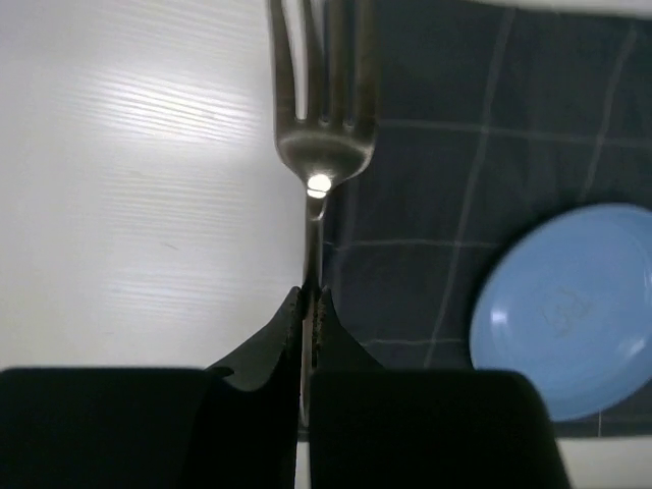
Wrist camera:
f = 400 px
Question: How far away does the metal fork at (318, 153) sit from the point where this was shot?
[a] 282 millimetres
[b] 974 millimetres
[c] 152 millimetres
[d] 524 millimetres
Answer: [c] 152 millimetres

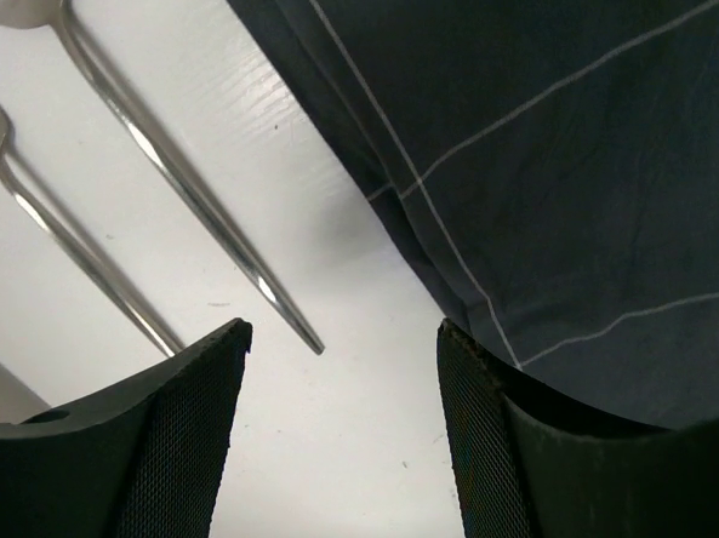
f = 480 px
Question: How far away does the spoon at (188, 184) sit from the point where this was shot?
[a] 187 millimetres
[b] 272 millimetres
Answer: [a] 187 millimetres

